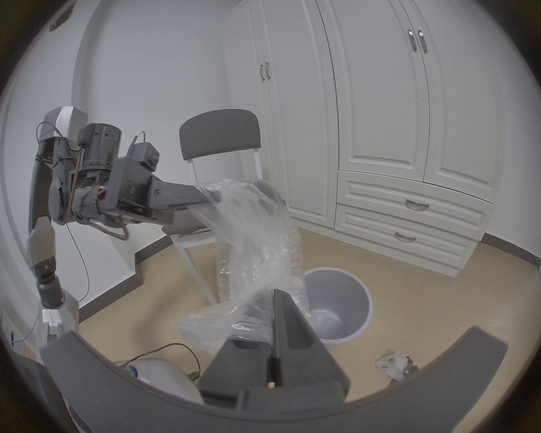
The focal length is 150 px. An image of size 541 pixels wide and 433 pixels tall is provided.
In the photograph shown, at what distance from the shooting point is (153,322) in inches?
19.20

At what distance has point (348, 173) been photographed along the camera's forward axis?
2.141ft

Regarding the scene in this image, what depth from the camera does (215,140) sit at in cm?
60.9

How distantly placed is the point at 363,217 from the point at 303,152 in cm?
48.2

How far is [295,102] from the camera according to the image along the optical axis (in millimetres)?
650

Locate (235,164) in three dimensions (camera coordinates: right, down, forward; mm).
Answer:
(-341, -514, 1363)

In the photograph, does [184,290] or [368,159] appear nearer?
[368,159]

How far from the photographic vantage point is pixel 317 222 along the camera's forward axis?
0.931 metres

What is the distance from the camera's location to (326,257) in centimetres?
78.1

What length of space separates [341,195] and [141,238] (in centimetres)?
140.5

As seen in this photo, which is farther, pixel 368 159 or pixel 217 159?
pixel 217 159

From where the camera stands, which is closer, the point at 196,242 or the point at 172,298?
the point at 196,242

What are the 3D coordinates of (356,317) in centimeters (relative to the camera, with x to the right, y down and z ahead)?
(25.6, 30.1, 34.6)

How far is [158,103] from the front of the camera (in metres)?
0.708

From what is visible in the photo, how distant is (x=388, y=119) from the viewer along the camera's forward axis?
1.390ft

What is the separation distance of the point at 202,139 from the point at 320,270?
0.725 m

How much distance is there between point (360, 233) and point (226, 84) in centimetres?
158.8

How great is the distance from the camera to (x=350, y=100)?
487mm

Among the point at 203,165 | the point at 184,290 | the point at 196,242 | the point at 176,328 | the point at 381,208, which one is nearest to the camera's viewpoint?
the point at 196,242

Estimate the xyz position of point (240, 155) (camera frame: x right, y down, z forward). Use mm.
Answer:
(-244, -503, 1135)

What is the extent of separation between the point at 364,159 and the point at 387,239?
17.12 inches

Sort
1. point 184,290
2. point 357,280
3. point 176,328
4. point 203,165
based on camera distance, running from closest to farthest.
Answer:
point 357,280 < point 176,328 < point 184,290 < point 203,165

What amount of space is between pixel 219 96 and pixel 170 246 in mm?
1343
